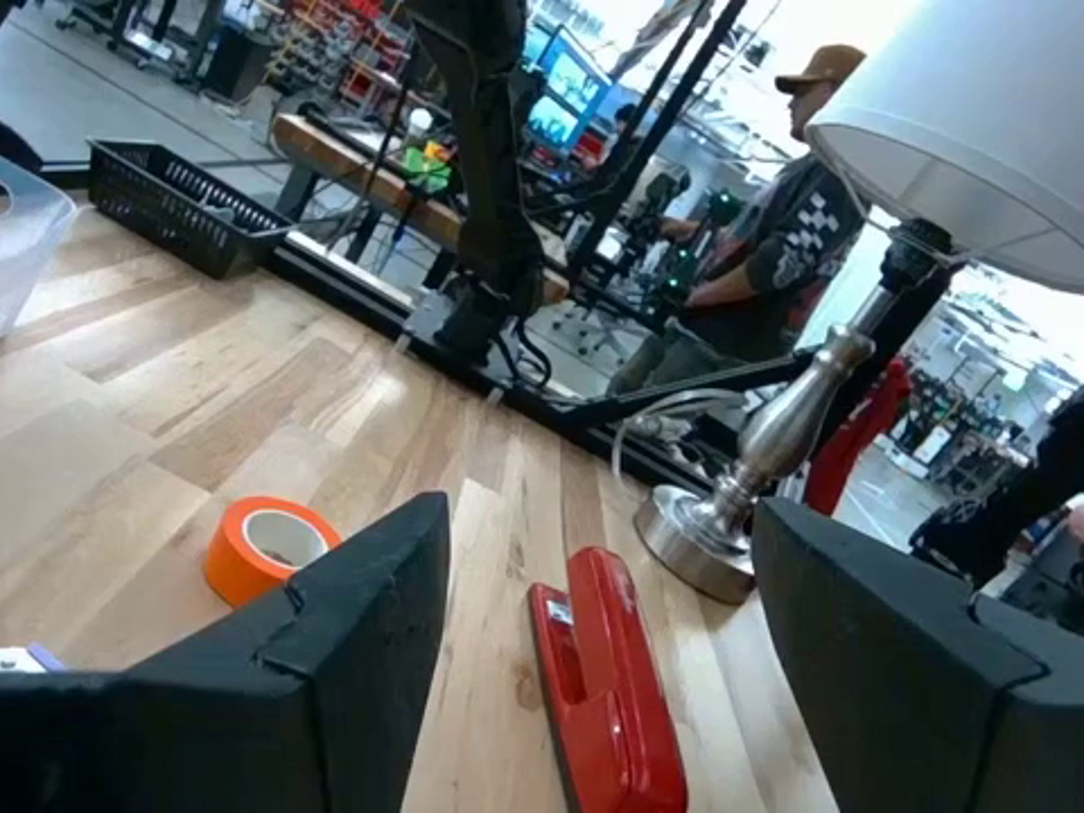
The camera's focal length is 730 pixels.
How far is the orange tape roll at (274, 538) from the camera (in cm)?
34.7
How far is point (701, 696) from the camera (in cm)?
49.6
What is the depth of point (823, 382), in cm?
62.3
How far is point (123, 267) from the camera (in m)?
0.565
